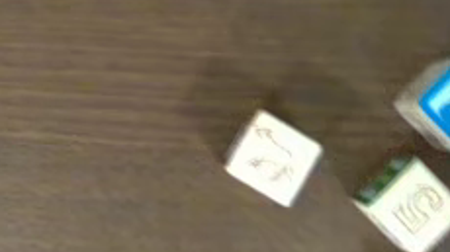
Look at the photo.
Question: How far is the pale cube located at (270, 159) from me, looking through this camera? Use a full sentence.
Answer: The pale cube located at (270, 159) sits 26.8 cm from the camera.

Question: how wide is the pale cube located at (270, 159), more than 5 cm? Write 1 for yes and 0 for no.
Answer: 0

